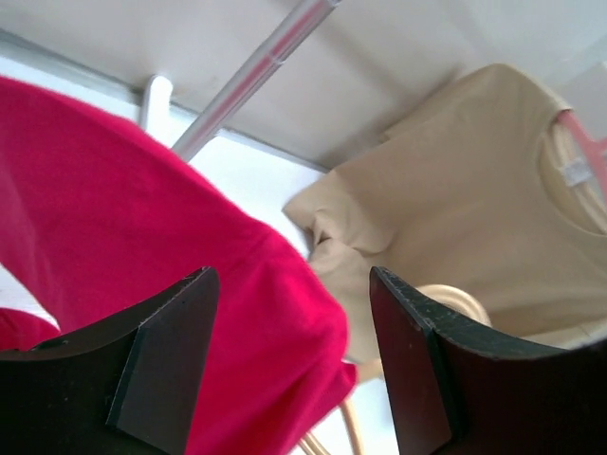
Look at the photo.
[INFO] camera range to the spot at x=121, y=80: 51.8 cm
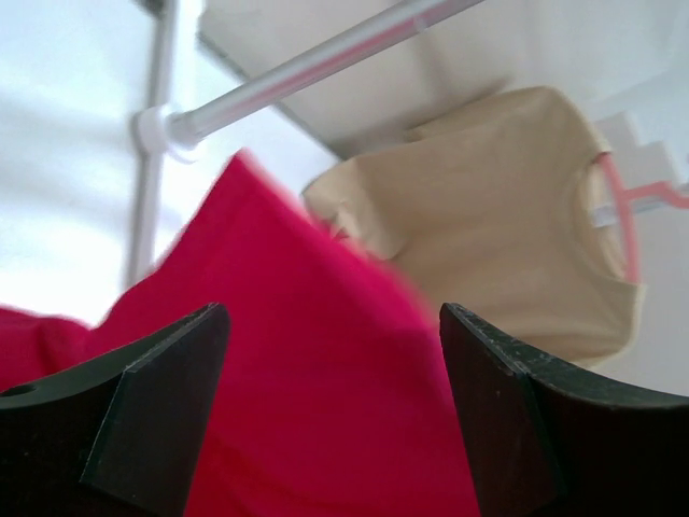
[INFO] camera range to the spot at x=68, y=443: 6.5 cm
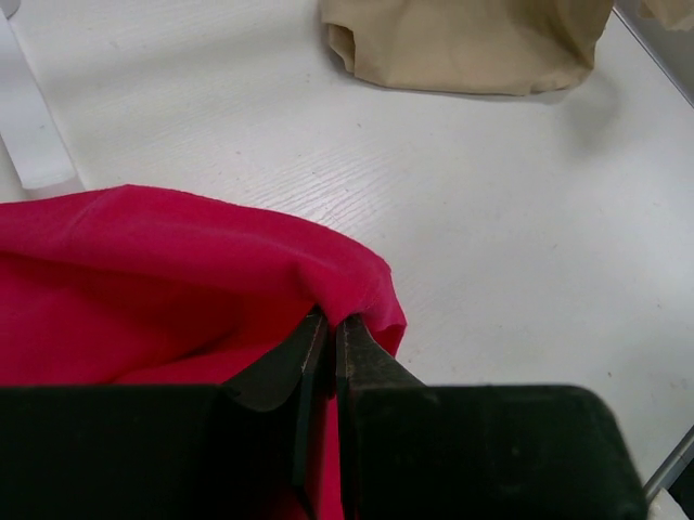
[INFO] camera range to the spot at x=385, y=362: 9.1 cm
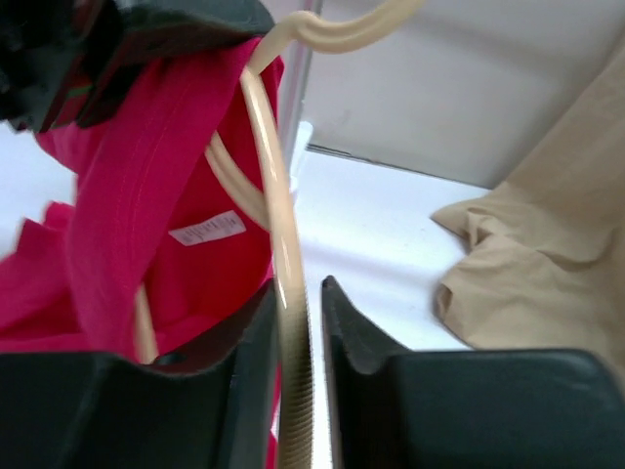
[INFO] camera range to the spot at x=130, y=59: 10.6 cm
